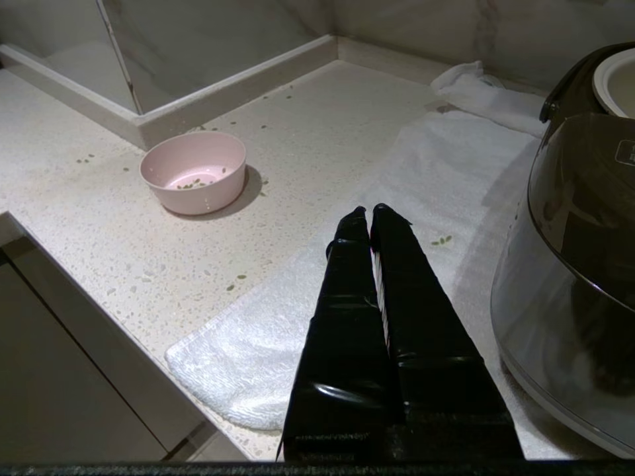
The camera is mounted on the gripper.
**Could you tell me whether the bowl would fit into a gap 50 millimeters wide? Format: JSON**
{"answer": false}

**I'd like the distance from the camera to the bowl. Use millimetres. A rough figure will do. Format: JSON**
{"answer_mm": 534}

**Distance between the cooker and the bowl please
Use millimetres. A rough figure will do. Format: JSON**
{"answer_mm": 483}

